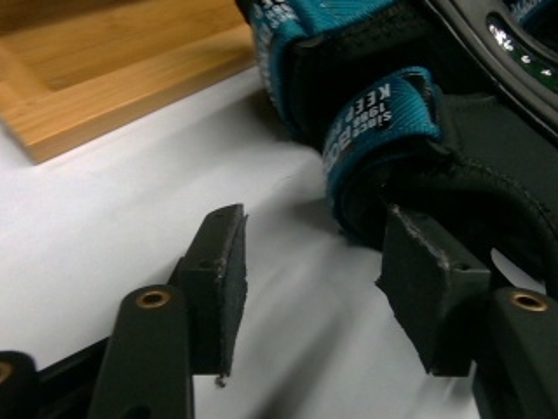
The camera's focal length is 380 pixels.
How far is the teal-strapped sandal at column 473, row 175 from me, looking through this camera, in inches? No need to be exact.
About 4 inches
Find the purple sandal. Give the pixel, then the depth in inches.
Not in frame
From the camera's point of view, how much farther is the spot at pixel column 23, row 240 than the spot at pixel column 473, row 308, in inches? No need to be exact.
About 2 inches
